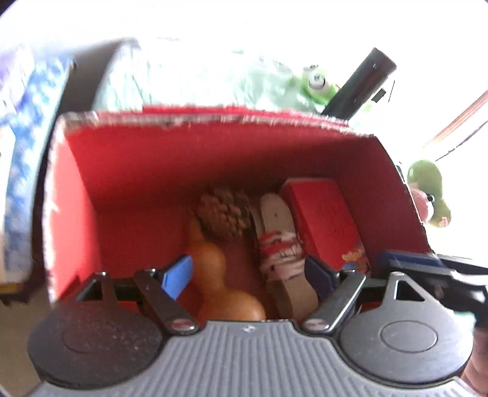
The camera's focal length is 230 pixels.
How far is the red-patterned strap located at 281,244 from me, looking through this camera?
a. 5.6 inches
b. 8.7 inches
b
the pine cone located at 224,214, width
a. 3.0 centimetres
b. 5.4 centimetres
b
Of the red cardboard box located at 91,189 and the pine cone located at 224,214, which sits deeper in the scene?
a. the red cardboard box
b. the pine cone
b
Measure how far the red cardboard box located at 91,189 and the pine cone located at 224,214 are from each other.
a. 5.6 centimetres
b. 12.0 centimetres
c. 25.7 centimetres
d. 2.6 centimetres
b
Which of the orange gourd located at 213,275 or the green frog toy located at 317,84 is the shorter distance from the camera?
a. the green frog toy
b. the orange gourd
b
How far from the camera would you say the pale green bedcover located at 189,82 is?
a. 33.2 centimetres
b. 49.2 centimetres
a
